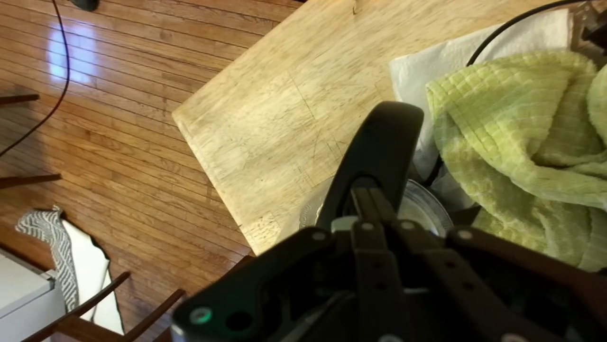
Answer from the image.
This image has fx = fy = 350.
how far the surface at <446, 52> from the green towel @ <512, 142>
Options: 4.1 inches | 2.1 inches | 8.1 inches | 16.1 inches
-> 4.1 inches
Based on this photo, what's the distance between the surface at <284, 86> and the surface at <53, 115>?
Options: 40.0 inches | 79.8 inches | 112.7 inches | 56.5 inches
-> 79.8 inches
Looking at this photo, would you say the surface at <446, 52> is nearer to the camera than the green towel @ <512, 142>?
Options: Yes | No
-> No
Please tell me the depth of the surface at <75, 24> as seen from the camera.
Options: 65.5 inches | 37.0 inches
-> 65.5 inches
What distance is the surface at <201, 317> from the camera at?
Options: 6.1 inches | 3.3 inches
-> 3.3 inches
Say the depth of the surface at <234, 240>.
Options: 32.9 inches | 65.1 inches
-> 65.1 inches
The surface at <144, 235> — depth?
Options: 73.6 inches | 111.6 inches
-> 73.6 inches
